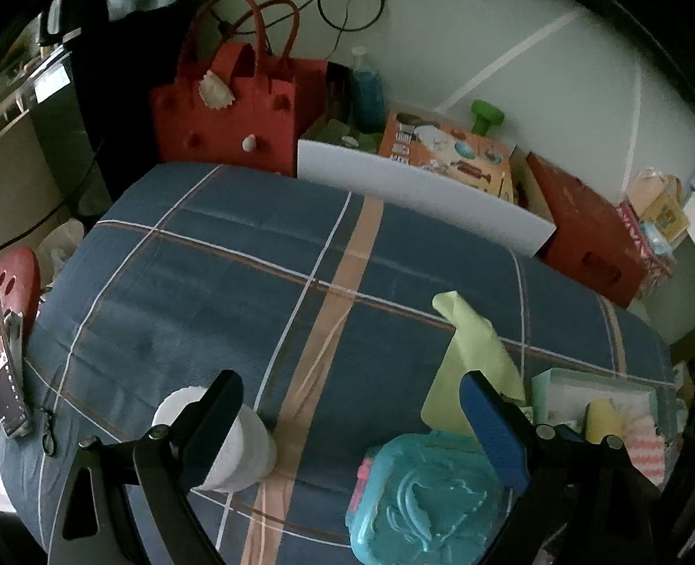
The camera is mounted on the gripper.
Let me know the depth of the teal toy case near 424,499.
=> 0.106 m.
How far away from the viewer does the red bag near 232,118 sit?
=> 0.360 m.
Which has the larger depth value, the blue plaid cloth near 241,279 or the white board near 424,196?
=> The white board.
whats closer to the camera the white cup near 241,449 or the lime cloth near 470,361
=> The white cup.
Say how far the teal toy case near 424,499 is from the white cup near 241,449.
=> 0.093 m.
